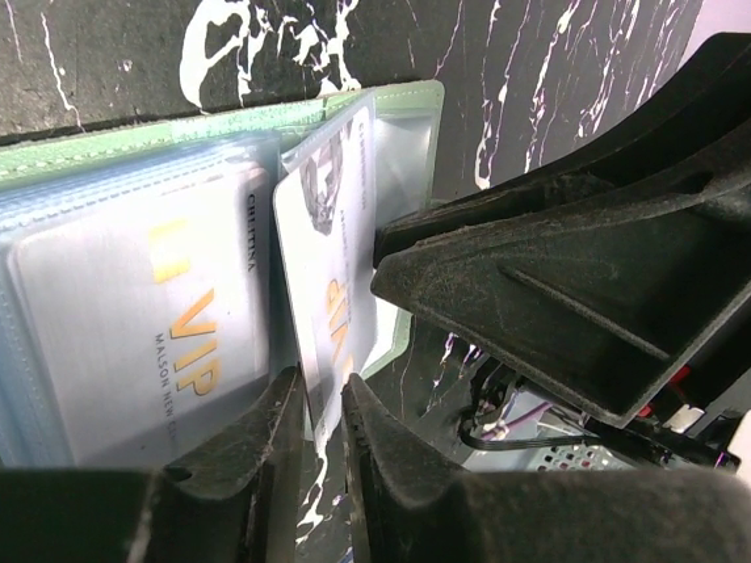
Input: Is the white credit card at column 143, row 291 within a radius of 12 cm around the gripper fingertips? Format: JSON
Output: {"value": true}
